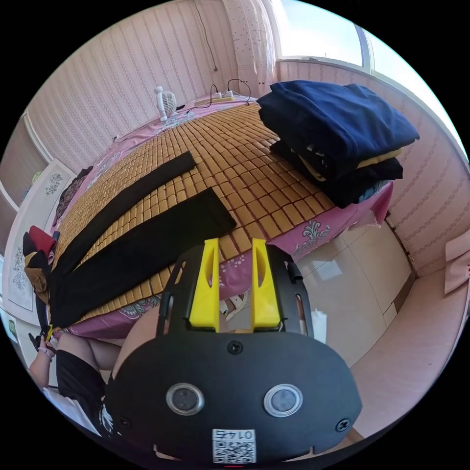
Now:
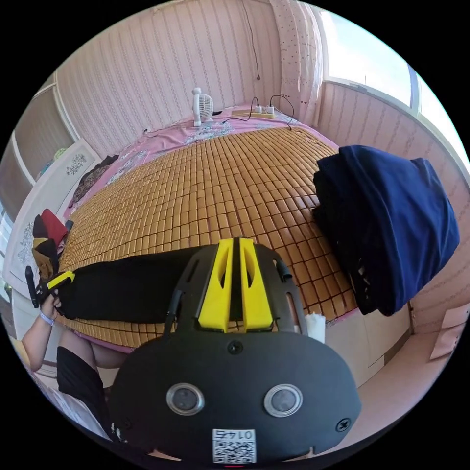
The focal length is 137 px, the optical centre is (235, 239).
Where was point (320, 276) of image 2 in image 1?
[287, 185]
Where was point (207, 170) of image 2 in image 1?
[176, 145]
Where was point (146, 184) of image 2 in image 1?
[123, 172]
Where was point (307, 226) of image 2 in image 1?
[266, 157]
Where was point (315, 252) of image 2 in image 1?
[277, 171]
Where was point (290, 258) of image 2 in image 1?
[255, 178]
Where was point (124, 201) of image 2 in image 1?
[105, 191]
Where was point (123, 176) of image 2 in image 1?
[101, 176]
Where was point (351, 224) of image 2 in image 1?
[288, 122]
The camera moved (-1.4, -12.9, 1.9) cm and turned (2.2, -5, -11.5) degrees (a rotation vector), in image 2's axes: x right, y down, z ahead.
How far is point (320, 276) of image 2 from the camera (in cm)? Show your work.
In image 1: (287, 185)
Lens distortion: too large to triangulate
Estimated depth ≈ 20.0 cm
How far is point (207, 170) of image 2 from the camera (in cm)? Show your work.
In image 1: (176, 145)
Lens distortion: too large to triangulate
Estimated depth ≈ 40.3 cm
